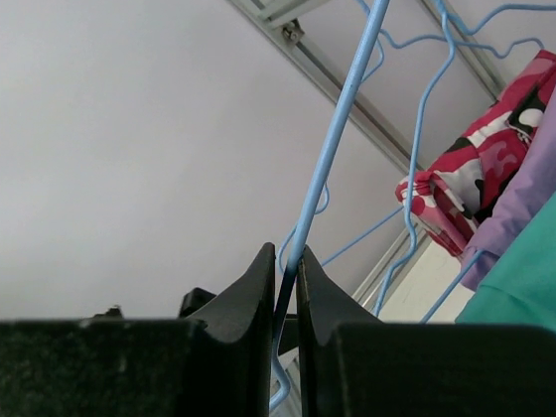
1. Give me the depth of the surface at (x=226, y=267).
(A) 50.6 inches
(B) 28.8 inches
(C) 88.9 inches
(B)
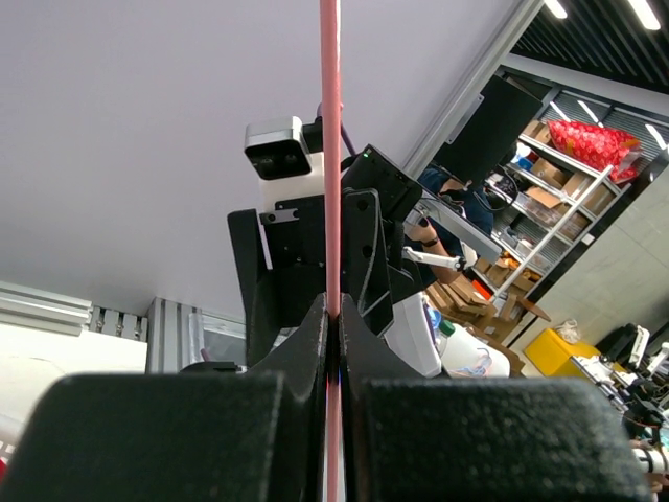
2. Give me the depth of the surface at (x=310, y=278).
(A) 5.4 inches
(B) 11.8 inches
(B)
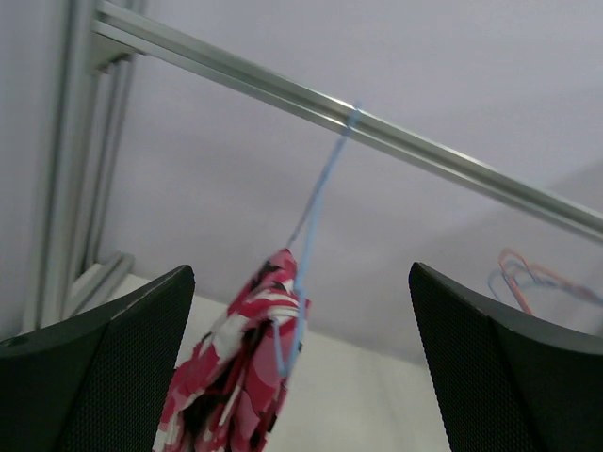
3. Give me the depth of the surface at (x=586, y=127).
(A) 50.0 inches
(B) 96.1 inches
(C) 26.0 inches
(C)
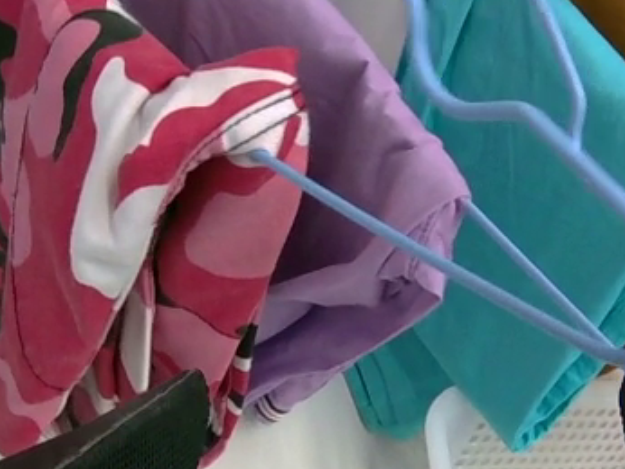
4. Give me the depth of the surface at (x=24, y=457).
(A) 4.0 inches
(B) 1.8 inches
(A)
